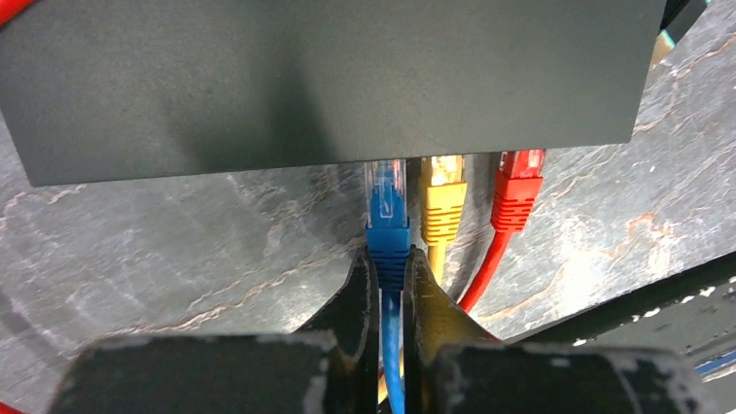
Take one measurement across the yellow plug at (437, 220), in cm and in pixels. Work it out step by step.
Physical size ≈ 1.3 cm
Edge pixels: (421, 220), (460, 220)
Apparent size = 460 − 421 = 39 px
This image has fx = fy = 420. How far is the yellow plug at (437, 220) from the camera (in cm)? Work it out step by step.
Distance = focal length × physical size ÷ apparent size = 420 × 1.3 ÷ 39 = 14.0 cm
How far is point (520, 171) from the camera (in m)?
0.135
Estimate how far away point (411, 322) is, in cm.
8.4
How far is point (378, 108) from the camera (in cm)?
10.4
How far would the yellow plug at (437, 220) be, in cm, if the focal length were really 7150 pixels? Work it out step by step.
Distance = focal length × physical size ÷ apparent size = 7150 × 1.3 ÷ 39 = 238.3 cm
